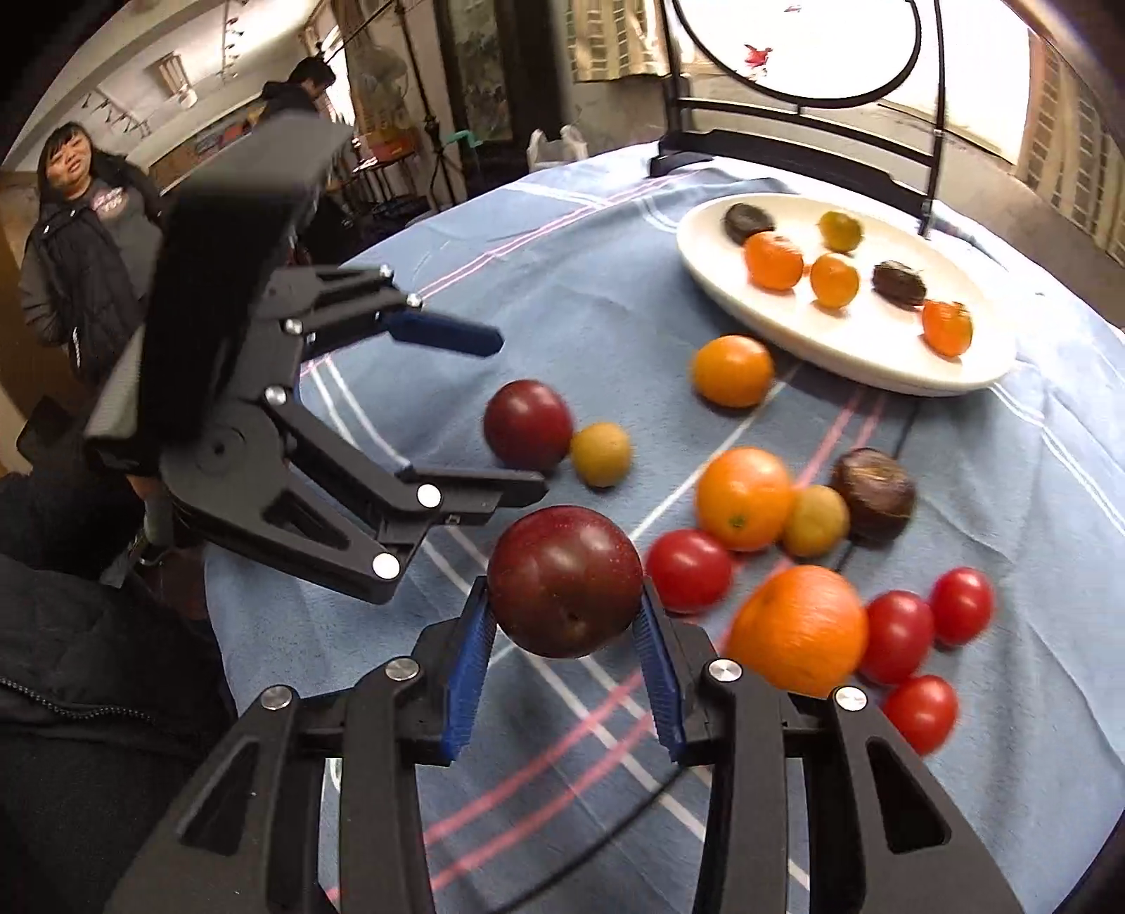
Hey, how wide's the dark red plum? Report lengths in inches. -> 1.5 inches.
